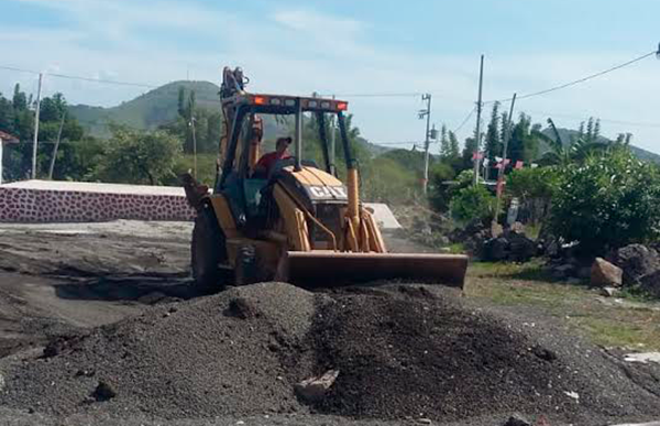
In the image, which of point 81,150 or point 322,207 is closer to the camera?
point 322,207

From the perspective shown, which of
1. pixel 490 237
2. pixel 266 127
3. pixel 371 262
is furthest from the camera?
pixel 490 237

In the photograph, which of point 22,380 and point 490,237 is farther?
point 490,237

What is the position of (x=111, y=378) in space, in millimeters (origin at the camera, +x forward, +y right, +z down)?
(8875, -1805, 1364)

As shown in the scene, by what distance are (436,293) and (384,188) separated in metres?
27.0

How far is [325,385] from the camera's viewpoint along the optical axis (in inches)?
355

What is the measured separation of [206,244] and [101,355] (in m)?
6.18

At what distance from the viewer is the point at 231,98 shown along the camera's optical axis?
15.7 metres

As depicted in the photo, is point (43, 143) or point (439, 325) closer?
point (439, 325)

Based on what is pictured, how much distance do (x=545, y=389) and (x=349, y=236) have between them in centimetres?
502

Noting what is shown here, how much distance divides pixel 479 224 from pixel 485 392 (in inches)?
879

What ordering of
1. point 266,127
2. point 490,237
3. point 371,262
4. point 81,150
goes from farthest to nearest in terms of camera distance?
point 81,150 → point 490,237 → point 266,127 → point 371,262

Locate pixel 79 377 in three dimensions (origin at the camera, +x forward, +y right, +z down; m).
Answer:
(8.94, -2.08, 1.36)

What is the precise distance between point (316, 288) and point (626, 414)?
4154 millimetres

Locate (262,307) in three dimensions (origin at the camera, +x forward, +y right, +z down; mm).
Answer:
(10273, -647, 905)

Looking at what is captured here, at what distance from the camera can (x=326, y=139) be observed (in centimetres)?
1561

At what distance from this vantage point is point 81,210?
1319 inches

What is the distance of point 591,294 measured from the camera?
19078mm

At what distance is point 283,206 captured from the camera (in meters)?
14.0

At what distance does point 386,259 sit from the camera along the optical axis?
12844 mm

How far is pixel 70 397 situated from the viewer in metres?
8.61

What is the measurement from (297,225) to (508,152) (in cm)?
5023

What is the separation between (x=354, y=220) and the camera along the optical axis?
1402 cm
